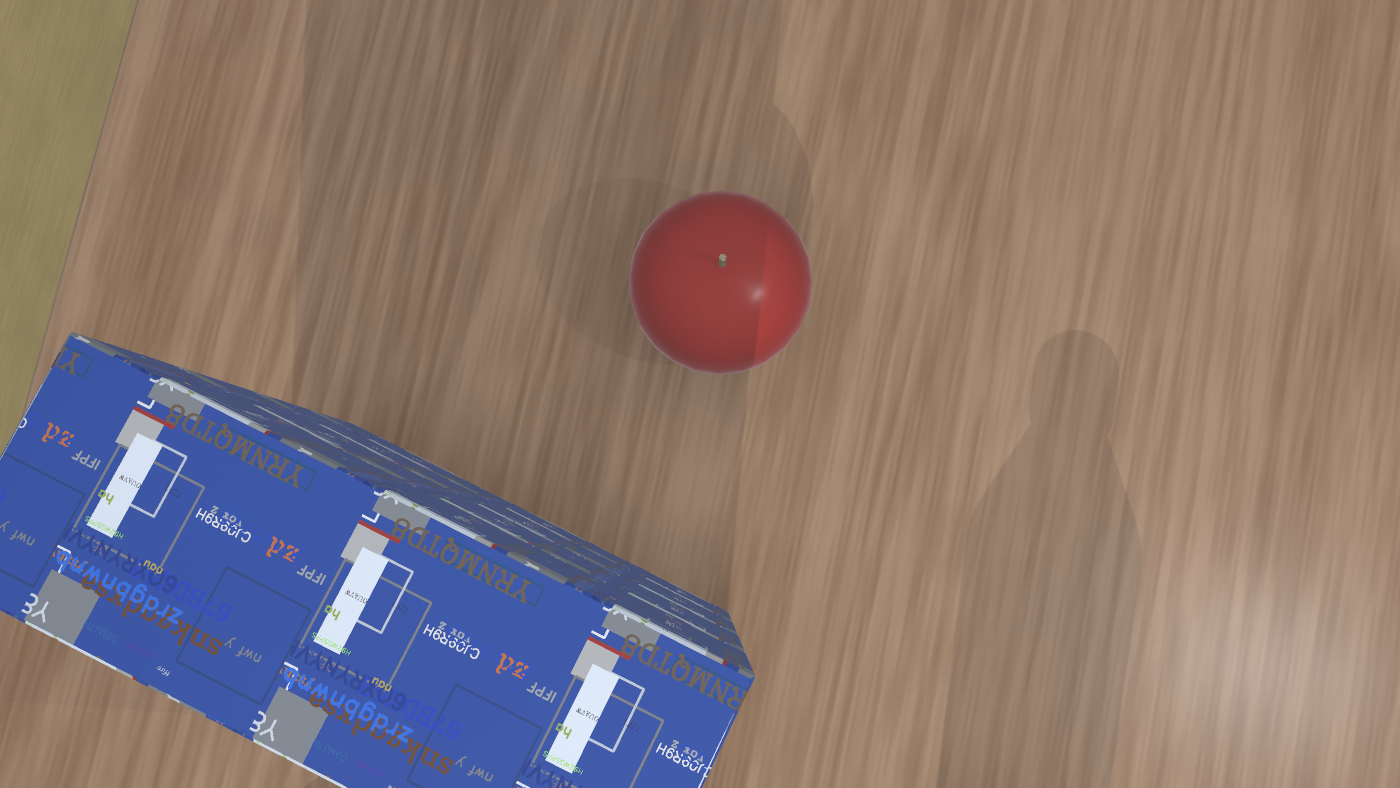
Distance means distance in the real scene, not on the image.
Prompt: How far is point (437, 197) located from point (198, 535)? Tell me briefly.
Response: My estimate is 25.8 centimeters.

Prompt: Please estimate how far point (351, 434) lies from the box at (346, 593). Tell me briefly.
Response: Estimated: 15.1 centimeters.

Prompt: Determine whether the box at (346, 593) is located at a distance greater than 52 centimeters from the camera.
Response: No.

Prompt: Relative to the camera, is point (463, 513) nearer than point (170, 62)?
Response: Yes.

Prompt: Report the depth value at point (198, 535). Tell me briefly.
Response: The camera is 25.2 centimeters from point (198, 535).

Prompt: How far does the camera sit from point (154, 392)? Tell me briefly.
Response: Estimated at 25.6 centimeters.

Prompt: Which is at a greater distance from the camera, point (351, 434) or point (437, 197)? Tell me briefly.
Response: I'd go with point (437, 197).

